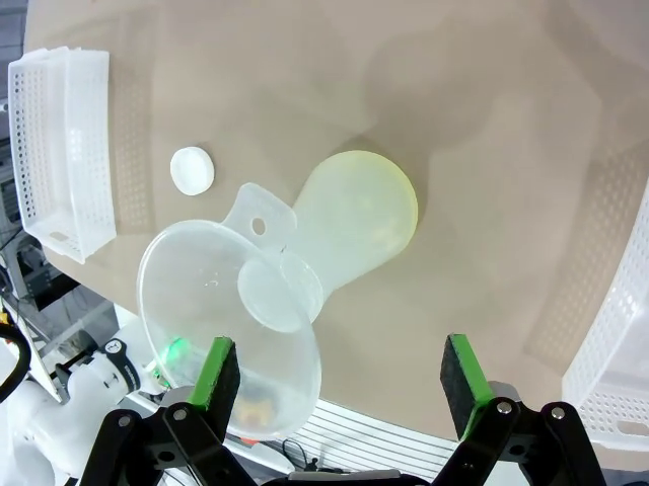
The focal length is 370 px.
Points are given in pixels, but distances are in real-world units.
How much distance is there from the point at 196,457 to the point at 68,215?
611 mm

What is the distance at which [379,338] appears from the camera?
0.381 m

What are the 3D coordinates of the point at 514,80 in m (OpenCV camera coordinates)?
(0.148, -0.132, 0.241)

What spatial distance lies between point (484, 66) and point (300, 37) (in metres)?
0.159

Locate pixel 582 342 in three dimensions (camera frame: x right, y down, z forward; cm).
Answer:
(25.6, 9.4, 29.5)

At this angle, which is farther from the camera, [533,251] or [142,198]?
[142,198]

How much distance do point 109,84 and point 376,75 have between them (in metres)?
0.347

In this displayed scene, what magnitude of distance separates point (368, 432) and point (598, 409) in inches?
18.32

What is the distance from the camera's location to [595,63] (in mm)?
207

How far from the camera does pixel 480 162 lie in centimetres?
27.8

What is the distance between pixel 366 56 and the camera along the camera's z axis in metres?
0.276

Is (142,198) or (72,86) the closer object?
(72,86)

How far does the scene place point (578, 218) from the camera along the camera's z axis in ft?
0.853

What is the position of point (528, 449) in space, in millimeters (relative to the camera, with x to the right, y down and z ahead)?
(58, 58, 83)

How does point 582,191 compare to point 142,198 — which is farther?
point 142,198

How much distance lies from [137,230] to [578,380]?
21.70 inches

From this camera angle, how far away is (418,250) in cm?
32.7

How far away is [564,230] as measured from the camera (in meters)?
0.269

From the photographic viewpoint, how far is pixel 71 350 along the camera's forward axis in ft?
8.729

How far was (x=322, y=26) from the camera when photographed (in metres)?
0.278

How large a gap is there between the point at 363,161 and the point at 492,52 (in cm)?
14.1

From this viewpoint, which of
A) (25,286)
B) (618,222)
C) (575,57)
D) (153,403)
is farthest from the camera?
(25,286)

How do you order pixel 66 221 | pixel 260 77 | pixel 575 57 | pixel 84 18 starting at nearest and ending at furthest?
pixel 575 57, pixel 260 77, pixel 84 18, pixel 66 221
